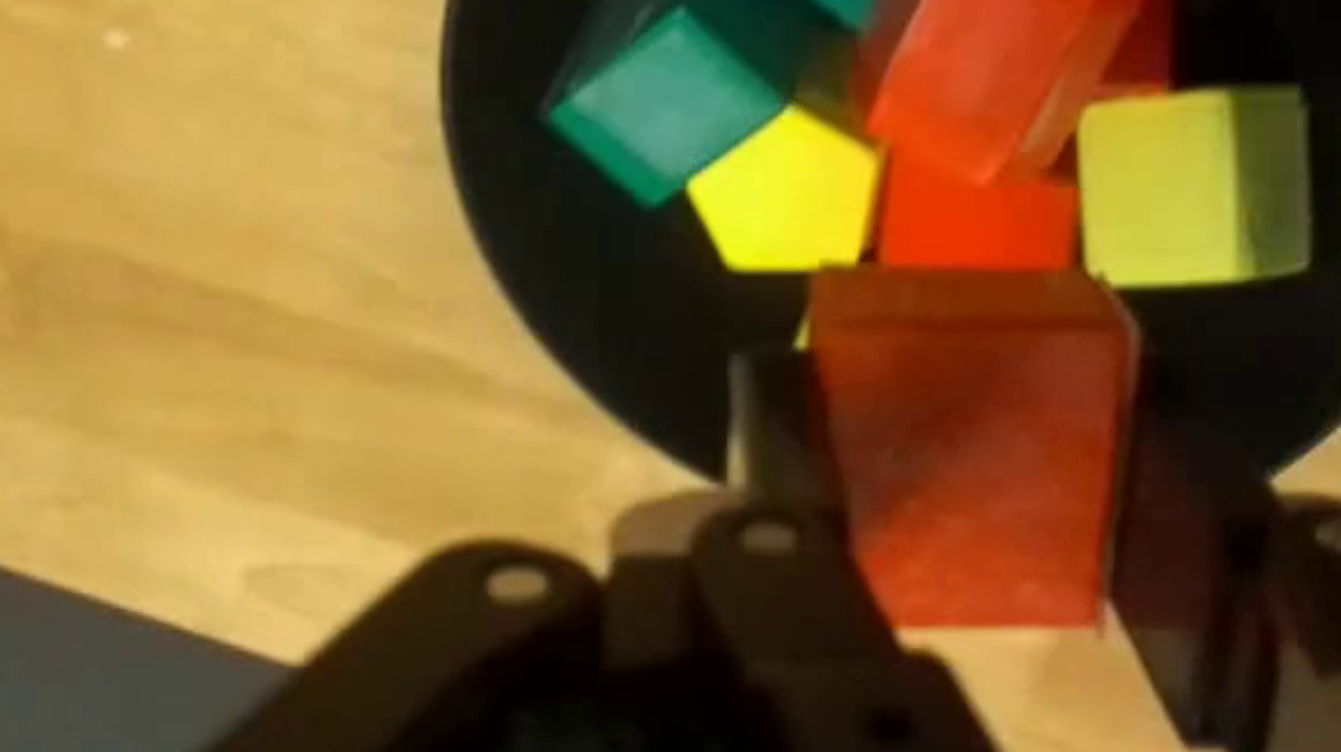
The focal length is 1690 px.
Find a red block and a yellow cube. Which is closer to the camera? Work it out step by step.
Red block: at (974, 359), depth ≈ 15.3 cm
Yellow cube: at (1188, 152), depth ≈ 29.4 cm
Compare the depths: 15.3 < 29.4
Closer: red block
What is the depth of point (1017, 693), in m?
0.447
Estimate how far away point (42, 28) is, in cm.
40.1
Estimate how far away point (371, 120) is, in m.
0.392
